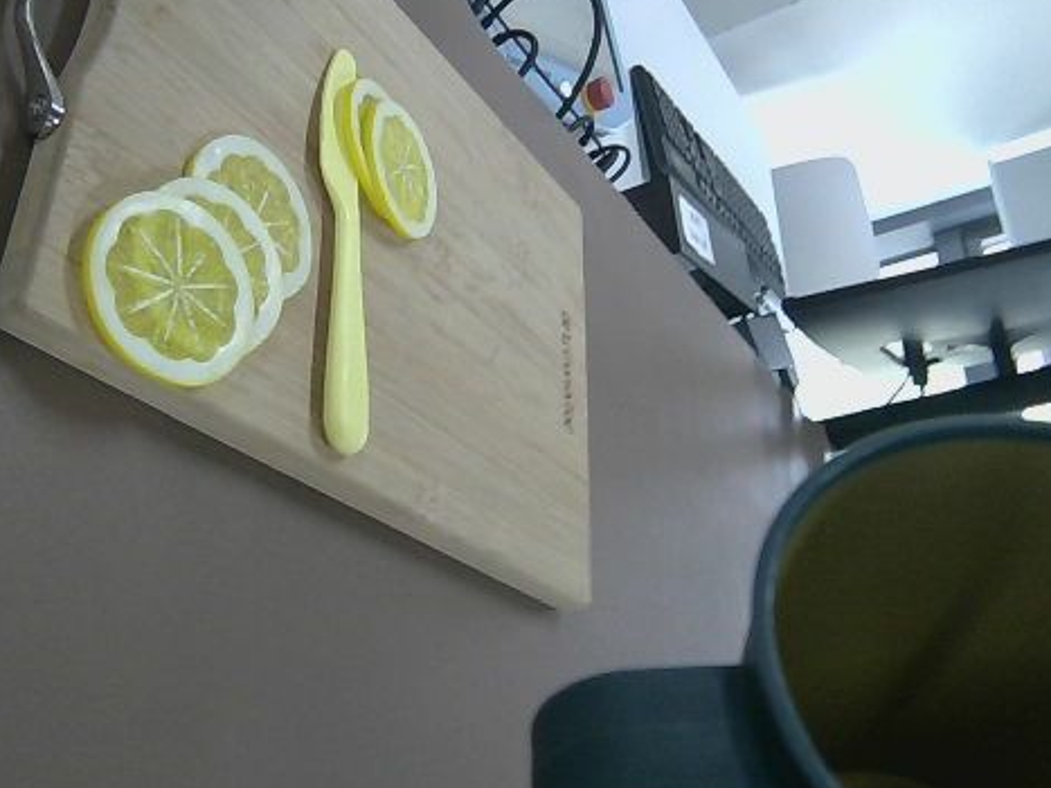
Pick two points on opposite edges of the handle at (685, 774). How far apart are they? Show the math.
Physical size ≈ 2.9 cm
Opposite edges: (534, 781), (772, 770)
Size in pixels = √((772 - 534)² + (781 - 770)²) = 238 px
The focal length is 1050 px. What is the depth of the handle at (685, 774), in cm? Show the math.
Distance = focal length · physical size / size in pixels = 1050 · 2.9 / 238 = 12.8 cm
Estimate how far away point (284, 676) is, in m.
0.340
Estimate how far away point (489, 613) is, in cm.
45.7
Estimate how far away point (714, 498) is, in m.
0.755
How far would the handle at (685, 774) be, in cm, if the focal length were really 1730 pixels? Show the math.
Distance = focal length · physical size / size in pixels = 1730 · 2.9 / 238 = 21.1 cm
